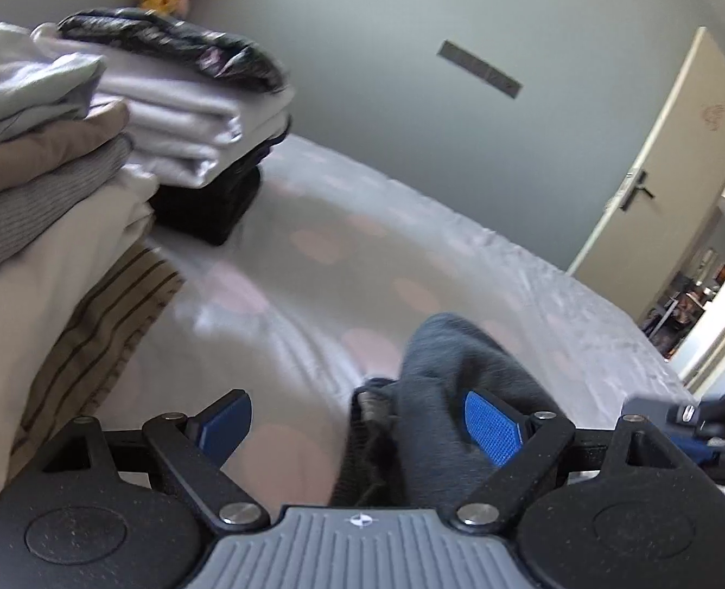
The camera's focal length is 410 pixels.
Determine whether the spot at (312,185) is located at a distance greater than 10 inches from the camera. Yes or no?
Yes
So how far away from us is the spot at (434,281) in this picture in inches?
24.6
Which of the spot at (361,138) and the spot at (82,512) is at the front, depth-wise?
spot at (82,512)
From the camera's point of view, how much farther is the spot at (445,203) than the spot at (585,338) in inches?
45.6
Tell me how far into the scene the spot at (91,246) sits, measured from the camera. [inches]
6.0
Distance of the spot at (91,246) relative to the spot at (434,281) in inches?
20.8
